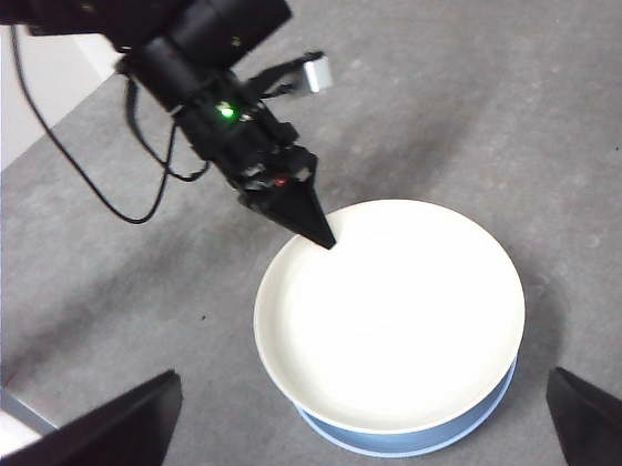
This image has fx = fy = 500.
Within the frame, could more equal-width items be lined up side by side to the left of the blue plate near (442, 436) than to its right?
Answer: Yes.
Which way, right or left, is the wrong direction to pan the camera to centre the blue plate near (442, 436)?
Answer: Left.
